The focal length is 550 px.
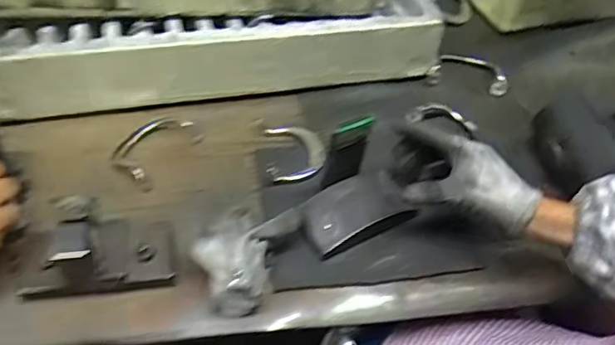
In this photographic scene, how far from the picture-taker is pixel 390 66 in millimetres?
710

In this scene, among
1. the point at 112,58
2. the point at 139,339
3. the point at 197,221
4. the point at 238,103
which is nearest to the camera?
the point at 139,339

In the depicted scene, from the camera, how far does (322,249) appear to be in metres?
0.524

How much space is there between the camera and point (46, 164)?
0.595m

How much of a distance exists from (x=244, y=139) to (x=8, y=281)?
10.95 inches

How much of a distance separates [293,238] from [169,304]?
129mm

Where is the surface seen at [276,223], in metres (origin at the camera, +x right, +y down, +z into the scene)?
(-0.028, 0.046, 0.501)

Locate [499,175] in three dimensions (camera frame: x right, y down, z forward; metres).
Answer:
(0.176, 0.003, 0.504)

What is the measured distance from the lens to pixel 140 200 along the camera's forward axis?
1.865 feet

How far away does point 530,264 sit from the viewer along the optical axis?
558 mm

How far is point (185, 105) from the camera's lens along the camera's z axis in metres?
0.670

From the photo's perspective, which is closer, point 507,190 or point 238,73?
point 507,190

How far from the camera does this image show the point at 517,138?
27.41 inches

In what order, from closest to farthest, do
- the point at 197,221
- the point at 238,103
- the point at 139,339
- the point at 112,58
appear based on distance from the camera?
the point at 139,339 < the point at 197,221 < the point at 112,58 < the point at 238,103

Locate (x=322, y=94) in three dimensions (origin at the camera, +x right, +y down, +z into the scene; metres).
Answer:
(0.019, -0.100, 0.703)

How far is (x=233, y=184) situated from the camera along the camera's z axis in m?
0.598

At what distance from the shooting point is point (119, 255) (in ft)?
1.597

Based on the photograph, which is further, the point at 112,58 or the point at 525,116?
the point at 525,116

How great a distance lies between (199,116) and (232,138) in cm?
5.2

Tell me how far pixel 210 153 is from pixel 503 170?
12.45 inches

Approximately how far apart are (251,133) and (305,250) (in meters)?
0.173

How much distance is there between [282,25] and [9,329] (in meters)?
0.414

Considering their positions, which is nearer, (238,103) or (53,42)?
(53,42)
